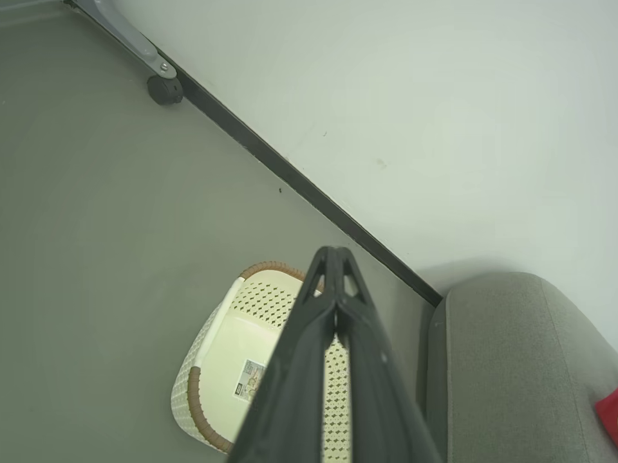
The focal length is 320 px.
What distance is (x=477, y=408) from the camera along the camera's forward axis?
516mm

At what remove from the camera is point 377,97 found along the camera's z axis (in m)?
0.565

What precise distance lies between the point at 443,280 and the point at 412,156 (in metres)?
0.370

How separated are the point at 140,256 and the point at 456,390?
0.608m

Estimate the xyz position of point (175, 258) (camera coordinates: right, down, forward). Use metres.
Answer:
(-0.210, 0.043, 0.506)

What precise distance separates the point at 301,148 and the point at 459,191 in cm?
34.5

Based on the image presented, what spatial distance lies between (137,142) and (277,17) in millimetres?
321

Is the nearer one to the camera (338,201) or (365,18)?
(365,18)

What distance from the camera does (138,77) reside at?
0.629 metres

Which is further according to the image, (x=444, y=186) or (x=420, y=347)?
(x=420, y=347)

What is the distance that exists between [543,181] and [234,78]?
0.629 meters

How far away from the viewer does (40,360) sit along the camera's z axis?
356 mm

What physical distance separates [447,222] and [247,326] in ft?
1.581

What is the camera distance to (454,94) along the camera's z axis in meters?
0.522

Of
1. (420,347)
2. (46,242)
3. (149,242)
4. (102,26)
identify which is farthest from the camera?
(420,347)

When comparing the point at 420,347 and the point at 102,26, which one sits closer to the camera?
the point at 102,26

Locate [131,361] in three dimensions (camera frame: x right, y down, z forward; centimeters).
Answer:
(-22.9, 16.9, 40.7)

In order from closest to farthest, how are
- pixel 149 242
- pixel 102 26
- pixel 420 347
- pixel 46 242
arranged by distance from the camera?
pixel 46 242 → pixel 149 242 → pixel 102 26 → pixel 420 347

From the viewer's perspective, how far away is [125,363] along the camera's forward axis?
0.402m

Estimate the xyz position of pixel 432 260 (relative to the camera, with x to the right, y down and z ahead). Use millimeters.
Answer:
(317, 73, 770)

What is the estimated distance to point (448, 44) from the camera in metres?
0.480

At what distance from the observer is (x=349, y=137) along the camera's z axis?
2.071ft

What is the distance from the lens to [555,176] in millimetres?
547
